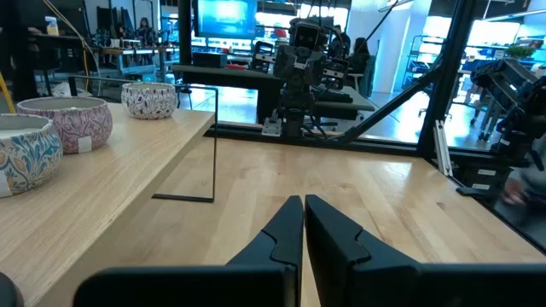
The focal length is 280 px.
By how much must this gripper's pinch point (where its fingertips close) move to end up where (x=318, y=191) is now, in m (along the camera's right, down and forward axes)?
(0.071, 0.046, 0.405)

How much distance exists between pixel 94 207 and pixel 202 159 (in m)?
0.456

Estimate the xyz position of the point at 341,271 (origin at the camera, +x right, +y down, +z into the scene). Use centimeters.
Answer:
(1.5, 2.7, 6.4)

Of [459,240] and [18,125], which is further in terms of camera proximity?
[459,240]

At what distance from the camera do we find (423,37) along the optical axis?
397.8 centimetres

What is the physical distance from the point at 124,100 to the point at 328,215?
314mm

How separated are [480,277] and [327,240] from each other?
0.139ft

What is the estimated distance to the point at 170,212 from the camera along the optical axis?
1.354 feet

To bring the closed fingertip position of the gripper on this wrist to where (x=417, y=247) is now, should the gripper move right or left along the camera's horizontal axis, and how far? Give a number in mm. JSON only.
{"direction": "right", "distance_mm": 190}

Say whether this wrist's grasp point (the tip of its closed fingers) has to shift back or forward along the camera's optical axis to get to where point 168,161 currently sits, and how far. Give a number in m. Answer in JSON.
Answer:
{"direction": "forward", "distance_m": 0.112}

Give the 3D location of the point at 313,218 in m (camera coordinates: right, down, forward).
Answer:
(0.012, 0.020, 0.087)

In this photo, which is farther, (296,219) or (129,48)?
(129,48)

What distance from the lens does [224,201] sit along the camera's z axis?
454 mm

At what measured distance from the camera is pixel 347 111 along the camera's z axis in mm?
1071

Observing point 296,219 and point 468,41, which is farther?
point 468,41

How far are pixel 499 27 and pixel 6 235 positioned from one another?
4.720 metres

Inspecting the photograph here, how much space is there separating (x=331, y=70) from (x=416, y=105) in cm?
45.6

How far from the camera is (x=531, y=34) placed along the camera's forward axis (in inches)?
128.83

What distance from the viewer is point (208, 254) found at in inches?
13.28

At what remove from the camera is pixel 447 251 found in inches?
15.12

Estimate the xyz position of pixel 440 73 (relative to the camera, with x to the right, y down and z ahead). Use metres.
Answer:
(0.415, -0.208, 0.687)

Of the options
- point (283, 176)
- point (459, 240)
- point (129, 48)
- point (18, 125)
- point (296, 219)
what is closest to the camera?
point (296, 219)

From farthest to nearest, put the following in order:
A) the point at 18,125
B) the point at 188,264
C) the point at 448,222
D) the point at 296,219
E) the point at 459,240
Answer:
the point at 448,222
the point at 459,240
the point at 188,264
the point at 18,125
the point at 296,219

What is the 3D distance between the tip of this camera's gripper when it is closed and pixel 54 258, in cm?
10.8

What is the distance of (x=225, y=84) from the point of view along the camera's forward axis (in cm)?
106.9

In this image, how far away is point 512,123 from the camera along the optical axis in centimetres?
74.4

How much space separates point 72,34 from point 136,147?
4.831 meters
